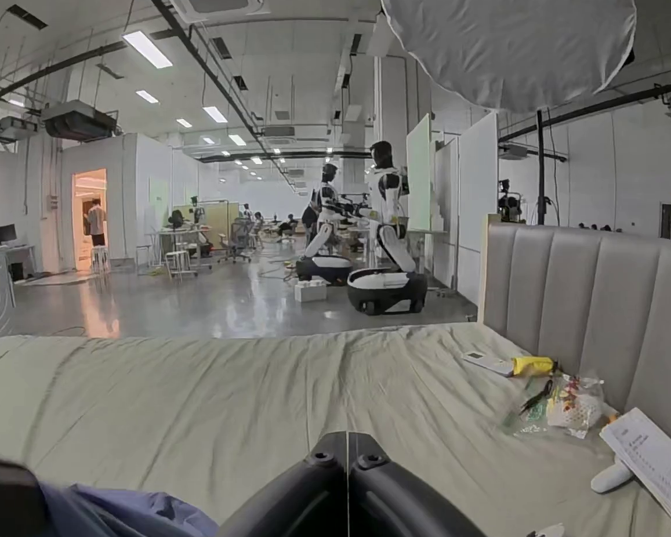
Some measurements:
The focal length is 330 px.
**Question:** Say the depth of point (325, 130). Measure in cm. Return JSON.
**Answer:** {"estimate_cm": 748.8}

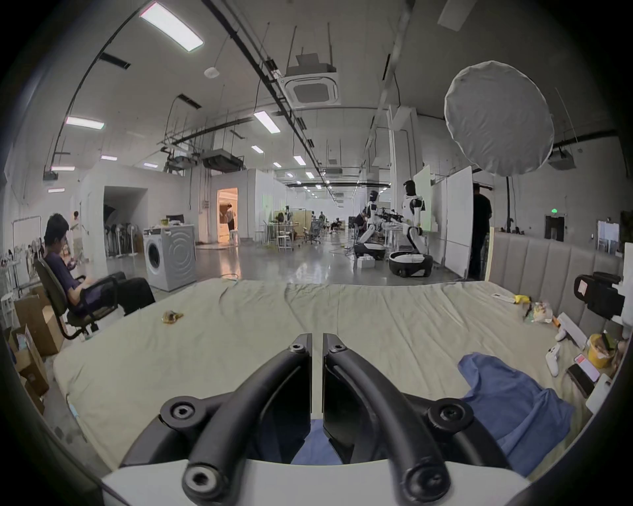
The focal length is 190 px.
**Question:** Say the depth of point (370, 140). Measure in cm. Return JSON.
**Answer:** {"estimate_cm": 615.1}

